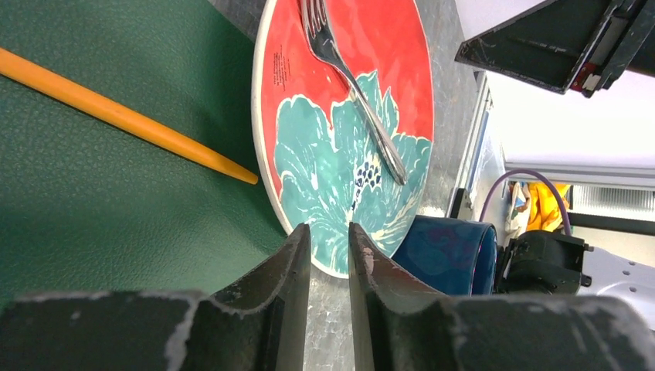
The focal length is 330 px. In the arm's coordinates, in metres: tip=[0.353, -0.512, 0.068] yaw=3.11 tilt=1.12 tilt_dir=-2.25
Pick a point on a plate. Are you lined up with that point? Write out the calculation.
Plate: at (333, 188)
Where the gripper would land if it went straight down: (252, 216)
Offset right in the image ~ 0.057 m
Offset up in the image ~ 0.012 m
Image right, in the arm's axes = (cos(yaw), sin(yaw)) = (cos(3.11), sin(3.11)) = (-1.000, 0.032)
Image up, in the arm's axes = (-sin(yaw), cos(yaw)) = (-0.032, -1.000)
Move = offset right * image right + offset up * image up = 0.057 * (-1.000, 0.032) + 0.012 * (-0.032, -1.000) = (-0.057, -0.010) m
New position = tip + move = (0.353, -0.512) + (-0.057, -0.010) = (0.296, -0.522) m
Length of the move = sqrt((-0.057)**2 + (-0.010)**2) = 0.058 m
Lined up (within 0.02 m)? 0.058 >= 0.02, so no
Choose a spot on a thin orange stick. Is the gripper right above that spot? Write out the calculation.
Thin orange stick: at (19, 69)
Where the gripper would land if it went straight down: (252, 216)
Offset right in the image ~ -0.093 m
Offset up in the image ~ 0.059 m
Image right, in the arm's axes = (cos(yaw), sin(yaw)) = (cos(3.11), sin(3.11)) = (-1.000, 0.032)
Image up, in the arm's axes = (-sin(yaw), cos(yaw)) = (-0.032, -1.000)
Move = offset right * image right + offset up * image up = -0.093 * (-1.000, 0.032) + 0.059 * (-0.032, -1.000) = (0.091, -0.062) m
New position = tip + move = (0.353, -0.512) + (0.091, -0.062) = (0.444, -0.574) m
Length of the move = sqrt(0.091**2 + (-0.062)**2) = 0.110 m
Lined up (within 0.02 m)? 0.110 >= 0.02, so no
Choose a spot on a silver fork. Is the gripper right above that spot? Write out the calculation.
Silver fork: at (321, 40)
Where the gripper would land if it went straight down: (252, 216)
Offset right in the image ~ 0.041 m
Offset up in the image ~ 0.101 m
Image right, in the arm's axes = (cos(yaw), sin(yaw)) = (cos(3.11), sin(3.11)) = (-1.000, 0.032)
Image up, in the arm's axes = (-sin(yaw), cos(yaw)) = (-0.032, -1.000)
Move = offset right * image right + offset up * image up = 0.041 * (-1.000, 0.032) + 0.101 * (-0.032, -1.000) = (-0.044, -0.100) m
New position = tip + move = (0.353, -0.512) + (-0.044, -0.100) = (0.309, -0.612) m
Length of the move = sqrt((-0.044)**2 + (-0.100)**2) = 0.109 m
Lined up (within 0.02 m)? 0.109 >= 0.02, so no
